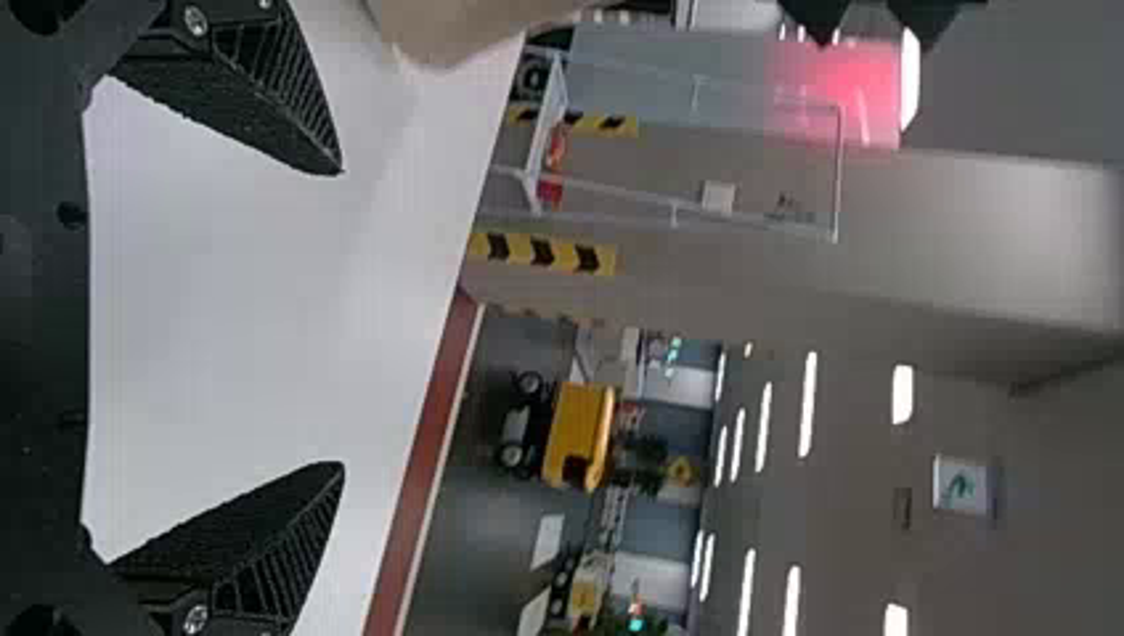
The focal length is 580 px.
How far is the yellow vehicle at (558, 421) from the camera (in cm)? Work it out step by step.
Actual span ≈ 71.5 cm
Edges: (548, 482), (565, 383)
Span in pixels = sqrt((565 - 548)^2 + (482 - 383)^2) = 100 px
Distance = focal length * actual span / span in pixels = 580 * 71.5 / 100 = 414.7 cm
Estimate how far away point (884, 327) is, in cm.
232.0
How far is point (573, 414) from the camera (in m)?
4.15
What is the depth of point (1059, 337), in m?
2.09
